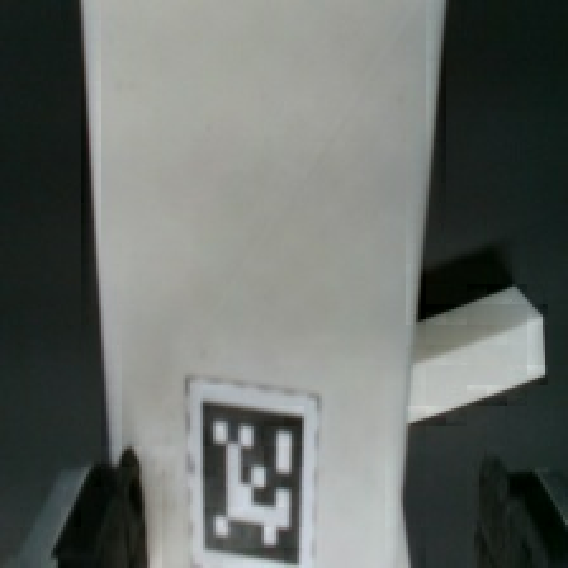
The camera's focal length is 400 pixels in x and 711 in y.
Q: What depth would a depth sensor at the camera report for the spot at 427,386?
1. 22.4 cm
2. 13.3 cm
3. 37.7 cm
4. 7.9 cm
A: 1
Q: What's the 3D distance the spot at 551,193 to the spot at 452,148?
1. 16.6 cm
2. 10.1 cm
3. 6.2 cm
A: 3
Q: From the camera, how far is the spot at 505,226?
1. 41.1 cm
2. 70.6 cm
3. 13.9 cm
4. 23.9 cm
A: 4
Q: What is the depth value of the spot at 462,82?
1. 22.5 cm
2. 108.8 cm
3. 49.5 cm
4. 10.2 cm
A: 1
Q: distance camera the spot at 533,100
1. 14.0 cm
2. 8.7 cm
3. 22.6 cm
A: 3
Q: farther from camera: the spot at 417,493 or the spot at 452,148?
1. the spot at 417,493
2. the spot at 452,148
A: 1
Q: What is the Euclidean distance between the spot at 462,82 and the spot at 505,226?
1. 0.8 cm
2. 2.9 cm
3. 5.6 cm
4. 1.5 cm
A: 3
